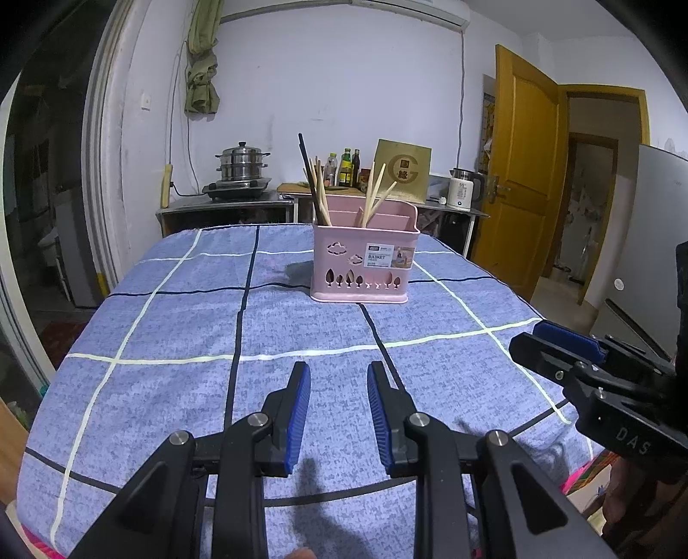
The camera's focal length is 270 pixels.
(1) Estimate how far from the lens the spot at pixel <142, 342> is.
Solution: 255 mm
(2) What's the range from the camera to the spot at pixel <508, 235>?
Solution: 1510 mm
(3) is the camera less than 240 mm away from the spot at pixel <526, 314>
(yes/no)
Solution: no
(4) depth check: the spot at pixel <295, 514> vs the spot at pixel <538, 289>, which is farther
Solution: the spot at pixel <538, 289>
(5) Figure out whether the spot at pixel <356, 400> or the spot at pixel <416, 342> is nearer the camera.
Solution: the spot at pixel <356, 400>
